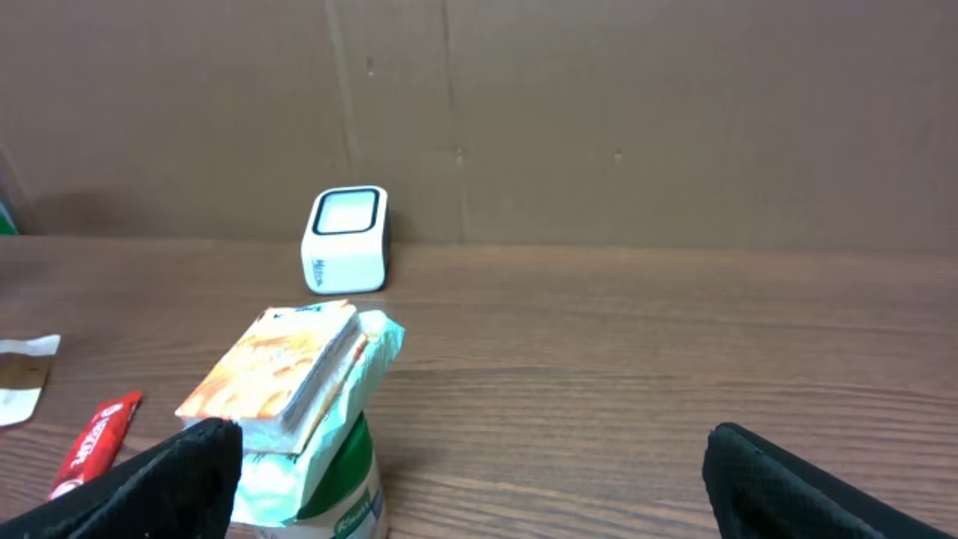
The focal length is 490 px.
How far ahead of the fingertips is the small red sachet at 98,443, measured along the gripper's pointing direction in mm? -> 186
Does reaching the small red sachet at 98,443 mean moving the hand left or right? -> left
